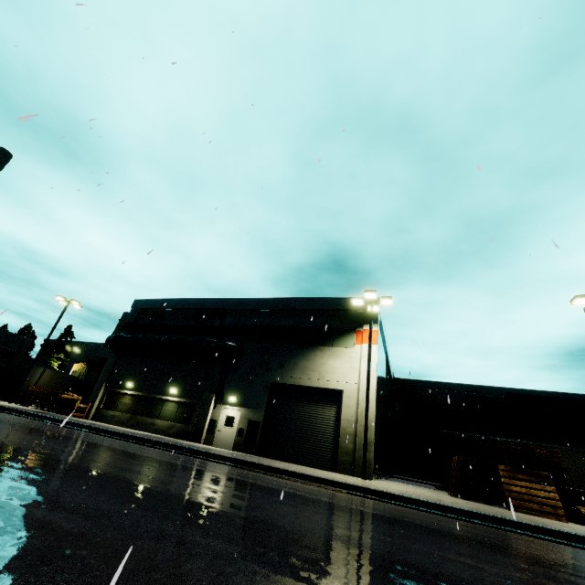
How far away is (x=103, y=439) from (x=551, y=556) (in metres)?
15.3

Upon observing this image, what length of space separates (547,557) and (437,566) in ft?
13.4

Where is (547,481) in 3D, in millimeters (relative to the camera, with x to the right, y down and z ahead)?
(11110, 8238, 12766)

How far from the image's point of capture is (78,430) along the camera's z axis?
14.9 meters

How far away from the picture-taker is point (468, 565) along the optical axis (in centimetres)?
429

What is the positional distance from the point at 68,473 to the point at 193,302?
21.3 meters

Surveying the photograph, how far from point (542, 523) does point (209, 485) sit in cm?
1098

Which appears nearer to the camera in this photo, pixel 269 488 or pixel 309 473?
pixel 269 488

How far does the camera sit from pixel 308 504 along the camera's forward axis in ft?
22.1

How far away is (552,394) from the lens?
3203cm

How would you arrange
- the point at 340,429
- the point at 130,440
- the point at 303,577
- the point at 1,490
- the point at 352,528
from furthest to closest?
the point at 340,429 > the point at 130,440 > the point at 352,528 > the point at 1,490 > the point at 303,577

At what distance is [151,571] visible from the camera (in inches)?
94.4

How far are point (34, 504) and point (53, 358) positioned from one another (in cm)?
6206

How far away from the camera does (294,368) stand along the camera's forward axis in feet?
65.6

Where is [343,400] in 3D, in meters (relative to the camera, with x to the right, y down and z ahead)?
(3.12, 6.65, 17.97)

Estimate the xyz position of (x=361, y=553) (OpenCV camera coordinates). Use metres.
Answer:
(0.92, 3.48, 3.90)

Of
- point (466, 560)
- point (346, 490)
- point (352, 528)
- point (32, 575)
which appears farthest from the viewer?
point (346, 490)

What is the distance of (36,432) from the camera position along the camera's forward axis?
10.5 metres

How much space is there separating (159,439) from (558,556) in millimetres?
15937

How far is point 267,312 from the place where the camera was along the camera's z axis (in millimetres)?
23062

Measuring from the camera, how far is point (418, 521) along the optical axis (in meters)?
7.21

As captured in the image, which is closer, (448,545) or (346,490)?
(448,545)

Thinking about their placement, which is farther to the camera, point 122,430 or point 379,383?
point 379,383
